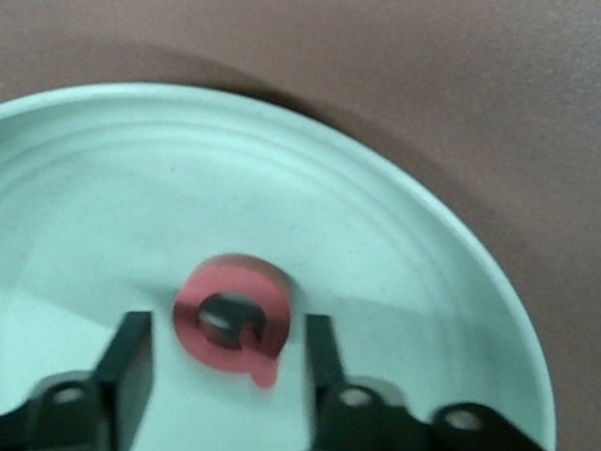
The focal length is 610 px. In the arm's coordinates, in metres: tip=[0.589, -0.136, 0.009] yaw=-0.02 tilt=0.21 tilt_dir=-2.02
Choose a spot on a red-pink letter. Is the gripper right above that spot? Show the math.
Red-pink letter: at (233, 315)
Going straight down, the gripper lands at: (227, 360)
Error right in the picture ≈ 0.002 m
Error up in the picture ≈ 0.011 m
Picture right, in the arm's axes = (cos(yaw), sin(yaw)) = (cos(-0.02), sin(-0.02)) = (1.000, -0.020)
Picture up, in the arm's axes = (-sin(yaw), cos(yaw)) = (0.020, 1.000)
Move = error right × picture right + error up × picture up = 0.002 × (1.000, -0.020) + 0.011 × (0.020, 1.000) = (0.002, 0.011) m
New position = tip + move = (0.589, -0.136) + (0.002, 0.011) = (0.591, -0.125) m
Length of the move = √(0.002² + 0.011²) = 0.011 m
Lined up (within 0.02 m)? 0.011 < 0.02, so yes
